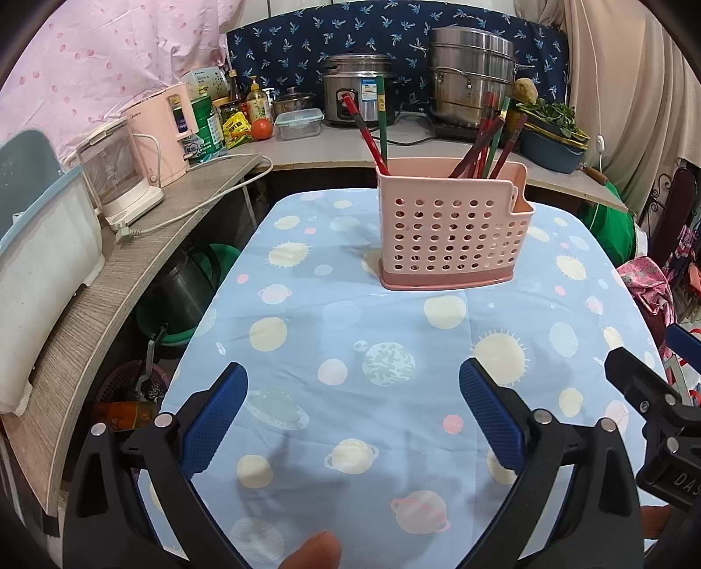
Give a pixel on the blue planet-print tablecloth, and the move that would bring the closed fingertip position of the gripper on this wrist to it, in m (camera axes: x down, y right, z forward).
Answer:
(351,350), offset (0.035, 0.000, 0.145)

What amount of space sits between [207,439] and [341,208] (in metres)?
0.46

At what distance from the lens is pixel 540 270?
1.077 feet

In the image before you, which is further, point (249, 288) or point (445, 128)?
point (445, 128)

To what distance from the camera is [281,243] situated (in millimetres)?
419

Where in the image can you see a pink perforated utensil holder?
(451, 228)

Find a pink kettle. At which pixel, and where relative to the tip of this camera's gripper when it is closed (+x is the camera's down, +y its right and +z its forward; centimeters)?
(164, 131), offset (-40.2, -45.0, 32.6)

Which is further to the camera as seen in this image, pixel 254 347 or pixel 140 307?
pixel 140 307

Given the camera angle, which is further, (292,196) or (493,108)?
(292,196)

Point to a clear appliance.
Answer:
[118,171]

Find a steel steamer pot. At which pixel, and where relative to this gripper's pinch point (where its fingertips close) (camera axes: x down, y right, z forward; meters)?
(473,79), offset (-0.588, 0.331, 0.383)

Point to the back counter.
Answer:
[419, 152]

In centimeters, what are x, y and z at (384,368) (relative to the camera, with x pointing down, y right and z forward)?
(8.4, 3.3, 25.7)

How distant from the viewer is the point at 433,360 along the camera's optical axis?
0.845 ft

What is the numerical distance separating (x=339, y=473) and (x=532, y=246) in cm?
42.4

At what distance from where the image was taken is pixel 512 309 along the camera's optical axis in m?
0.29

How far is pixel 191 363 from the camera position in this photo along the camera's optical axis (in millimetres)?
269

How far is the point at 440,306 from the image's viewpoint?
303 mm

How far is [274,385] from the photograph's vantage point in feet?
0.82

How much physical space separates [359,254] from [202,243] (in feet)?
1.43

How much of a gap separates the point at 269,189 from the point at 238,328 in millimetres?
561

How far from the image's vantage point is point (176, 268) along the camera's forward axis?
1.624 ft

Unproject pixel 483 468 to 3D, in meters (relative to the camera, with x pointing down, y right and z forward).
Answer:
(0.162, 0.116, 0.173)
